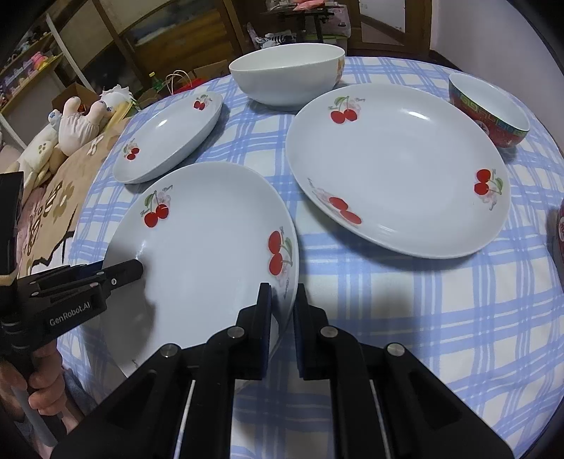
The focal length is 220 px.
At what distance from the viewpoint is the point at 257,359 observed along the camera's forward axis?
0.068 m

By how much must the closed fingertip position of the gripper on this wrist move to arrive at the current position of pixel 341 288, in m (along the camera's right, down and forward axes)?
(0.037, -0.002, 0.002)

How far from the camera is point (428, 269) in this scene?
118 mm

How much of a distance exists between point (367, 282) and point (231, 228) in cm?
10.6

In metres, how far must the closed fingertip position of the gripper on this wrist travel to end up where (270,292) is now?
0.019

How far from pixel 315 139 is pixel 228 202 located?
0.091m

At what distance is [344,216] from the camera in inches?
4.94

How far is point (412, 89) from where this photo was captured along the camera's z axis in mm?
156

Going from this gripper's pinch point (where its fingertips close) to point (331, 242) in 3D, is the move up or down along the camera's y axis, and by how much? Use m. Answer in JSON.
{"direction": "up", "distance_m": 0.031}

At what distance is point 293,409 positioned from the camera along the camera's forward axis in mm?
104

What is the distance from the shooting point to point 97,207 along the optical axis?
23.9 cm

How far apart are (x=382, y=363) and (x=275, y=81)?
0.226 meters

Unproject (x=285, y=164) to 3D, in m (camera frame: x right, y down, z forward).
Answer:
(0.004, -0.061, 0.182)

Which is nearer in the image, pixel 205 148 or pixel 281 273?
pixel 281 273

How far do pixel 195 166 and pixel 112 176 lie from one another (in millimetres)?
214

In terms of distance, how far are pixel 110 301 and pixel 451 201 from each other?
301 millimetres

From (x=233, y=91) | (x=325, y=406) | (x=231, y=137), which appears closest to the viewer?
(x=325, y=406)

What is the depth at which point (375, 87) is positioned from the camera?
17.2 cm

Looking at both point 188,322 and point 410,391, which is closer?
point 410,391

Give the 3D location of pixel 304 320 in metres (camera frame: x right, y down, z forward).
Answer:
(0.010, 0.037, 0.088)

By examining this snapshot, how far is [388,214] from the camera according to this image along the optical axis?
0.139 meters

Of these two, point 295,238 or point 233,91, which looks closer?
point 295,238

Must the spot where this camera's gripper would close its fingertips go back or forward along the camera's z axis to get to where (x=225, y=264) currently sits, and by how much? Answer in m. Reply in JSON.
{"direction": "forward", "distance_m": 0.026}

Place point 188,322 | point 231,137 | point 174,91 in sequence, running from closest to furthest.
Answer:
point 188,322 < point 231,137 < point 174,91

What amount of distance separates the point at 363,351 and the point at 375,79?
0.321 meters

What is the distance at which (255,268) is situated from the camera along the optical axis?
0.484ft

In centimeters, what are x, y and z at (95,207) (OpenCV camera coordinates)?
(-28.5, -4.2, 24.0)
